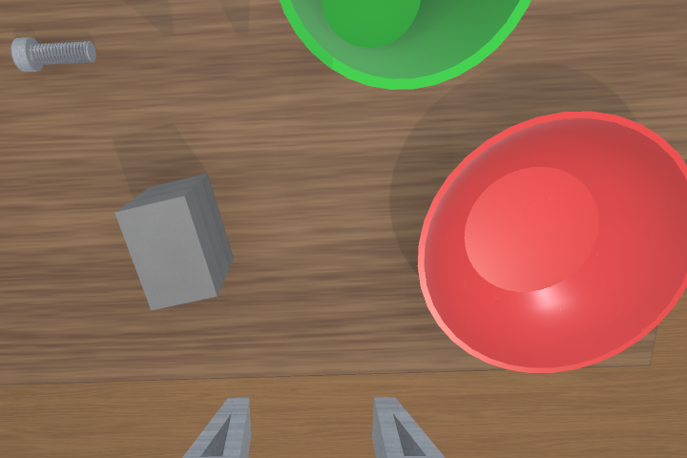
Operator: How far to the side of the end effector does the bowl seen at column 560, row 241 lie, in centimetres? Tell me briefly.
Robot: 13.6 cm to the right, approximately.
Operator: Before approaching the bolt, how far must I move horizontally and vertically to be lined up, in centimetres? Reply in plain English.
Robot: 12.2 cm to the left and 7.8 cm up to line up with the bolt.
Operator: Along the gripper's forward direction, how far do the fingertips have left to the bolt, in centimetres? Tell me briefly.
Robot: 16.1 cm in the pointing direction.
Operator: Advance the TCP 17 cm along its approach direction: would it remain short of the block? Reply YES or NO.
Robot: NO
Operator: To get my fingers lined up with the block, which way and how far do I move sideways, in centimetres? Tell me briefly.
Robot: Probably 5.9 cm to the left.
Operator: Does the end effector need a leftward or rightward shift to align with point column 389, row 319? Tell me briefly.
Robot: Point column 389, row 319? right.
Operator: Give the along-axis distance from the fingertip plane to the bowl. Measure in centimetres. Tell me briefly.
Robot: About 16.0 cm, forward only.
